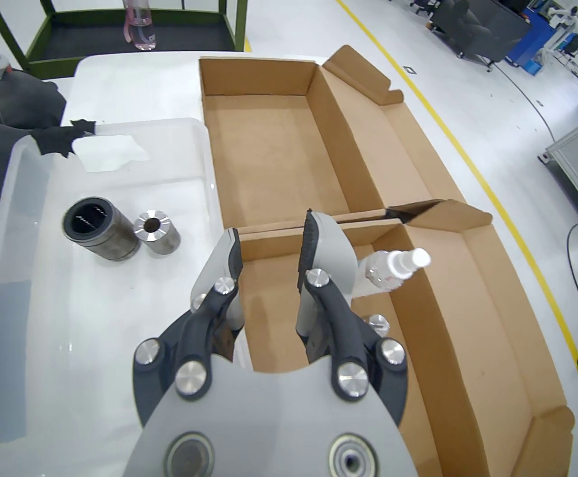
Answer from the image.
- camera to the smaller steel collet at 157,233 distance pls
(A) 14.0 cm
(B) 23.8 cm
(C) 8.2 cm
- B
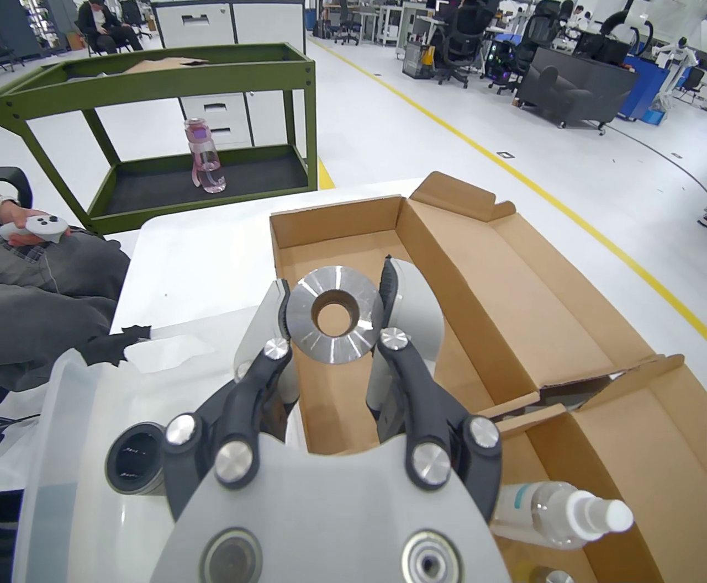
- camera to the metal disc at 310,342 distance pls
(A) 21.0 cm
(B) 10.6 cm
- B
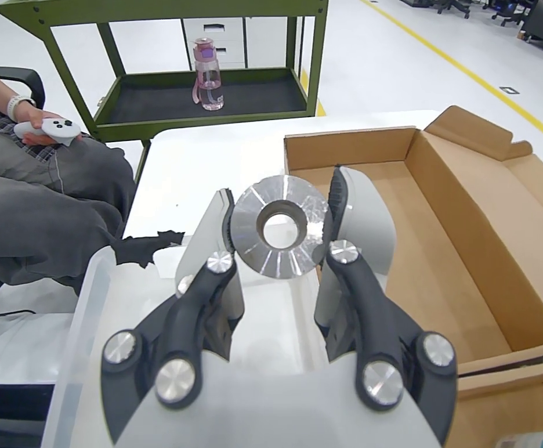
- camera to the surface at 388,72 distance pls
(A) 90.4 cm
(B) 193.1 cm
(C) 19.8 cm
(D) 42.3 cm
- B
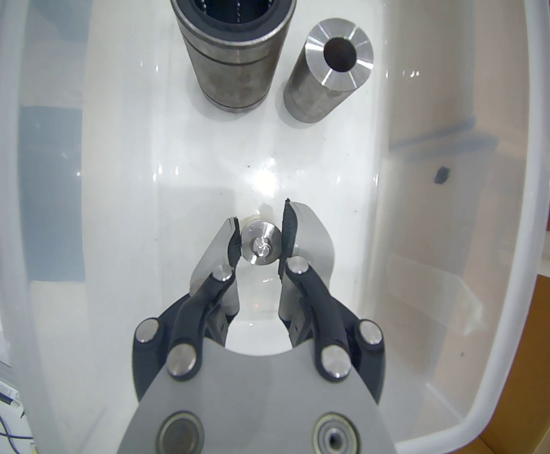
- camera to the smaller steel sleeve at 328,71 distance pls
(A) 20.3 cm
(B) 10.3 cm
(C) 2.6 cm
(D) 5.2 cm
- B
